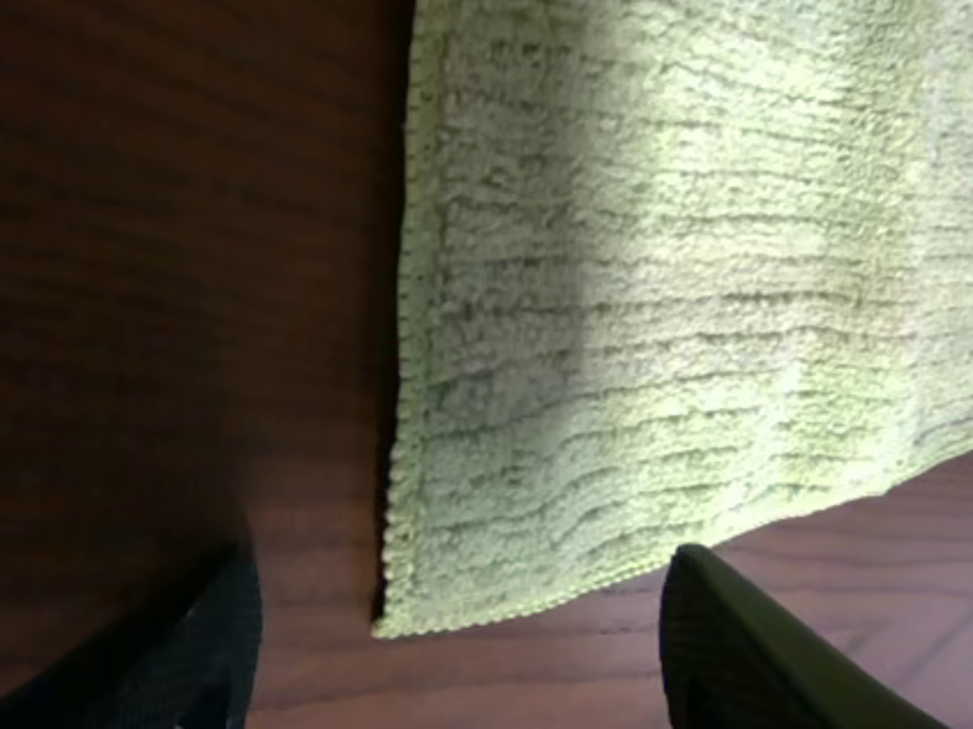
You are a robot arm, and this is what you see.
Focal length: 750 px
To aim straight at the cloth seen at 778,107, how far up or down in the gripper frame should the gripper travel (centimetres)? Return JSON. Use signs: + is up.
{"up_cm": 4.6}
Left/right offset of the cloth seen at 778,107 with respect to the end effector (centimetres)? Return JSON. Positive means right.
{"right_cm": 6.0}
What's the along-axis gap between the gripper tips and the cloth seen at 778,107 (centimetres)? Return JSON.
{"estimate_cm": 6.8}
